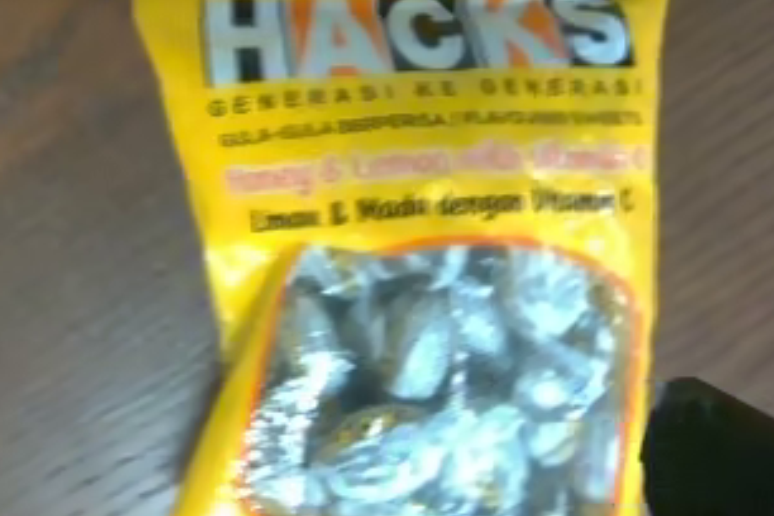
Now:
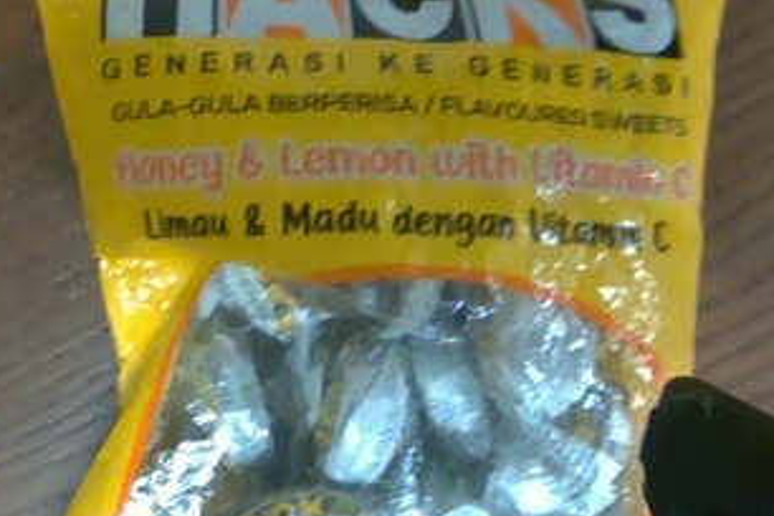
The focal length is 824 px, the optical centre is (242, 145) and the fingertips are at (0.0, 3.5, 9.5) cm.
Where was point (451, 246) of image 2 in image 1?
[478, 220]
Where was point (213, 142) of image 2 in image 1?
[301, 158]
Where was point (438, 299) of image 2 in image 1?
[468, 259]
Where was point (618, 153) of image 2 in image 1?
[592, 141]
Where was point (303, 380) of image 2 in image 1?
[367, 327]
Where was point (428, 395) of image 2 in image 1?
[465, 329]
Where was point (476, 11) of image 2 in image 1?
[482, 43]
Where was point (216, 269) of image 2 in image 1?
[299, 250]
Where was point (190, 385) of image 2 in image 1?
[287, 337]
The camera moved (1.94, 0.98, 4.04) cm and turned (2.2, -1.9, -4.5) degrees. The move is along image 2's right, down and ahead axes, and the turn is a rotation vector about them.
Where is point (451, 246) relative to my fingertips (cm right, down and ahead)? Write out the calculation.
Same point in image 1: (478, 220)
Lens distortion: small
Without the rotation = (478, 220) rotated by (-2.2, 1.9, 4.5) degrees = (501, 273)
Parallax in x = 501 - 451 = 50 px
Pixels from centre = 501 - 242 = 259 px
Depth = (focal length · move right - pixels from centre · move ahead) / parallax = (824 · 1.94 - 259 · 4.04) / 50 = (1598.56 - 1046.36) / 50 = 552.2 / 50 = 11.0 cm
Right of the camera = (x - centre x) · depth / focal length = (451 - 242) · 11.0 / 824 = 2.8 cm
Down from the camera = (y - centre y) · depth / focal length = (246 - 145) · 11.0 / 824 = 1.3 cm
From the fingertips = (right, down, depth) - fingertips = (2.8, 1.3, 11.0) - (0.0, 3.5, 9.5) = (2.8, -2.2, 1.5) cm
Between the fingers? no
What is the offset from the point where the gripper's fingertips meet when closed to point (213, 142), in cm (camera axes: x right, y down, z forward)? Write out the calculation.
Same point in image 1: (301, 158)
Lens distortion: small
Without the rotation = (301, 158) rotated by (-2.2, 1.9, 4.5) degrees = (326, 195)
Parallax in x = 326 - 213 = 113 px
Pixels from centre = 326 - 242 = 84 px
Depth = (focal length · move right - pixels from centre · move ahead) / parallax = (824 · 1.94 - 84 · 4.04) / 113 = (1598.56 - 339.36) / 113 = 1259.2 / 113 = 11.1 cm
Right of the camera = (x - centre x) · depth / focal length = (213 - 242) · 11.1 / 824 = -0.4 cm
Down from the camera = (y - centre y) · depth / focal length = (142 - 145) · 11.1 / 824 = 0.0 cm
From the fingertips = (right, down, depth) - fingertips = (-0.4, 0.0, 11.1) - (0.0, 3.5, 9.5) = (-0.4, -3.5, 1.6) cm
Between the fingers? no
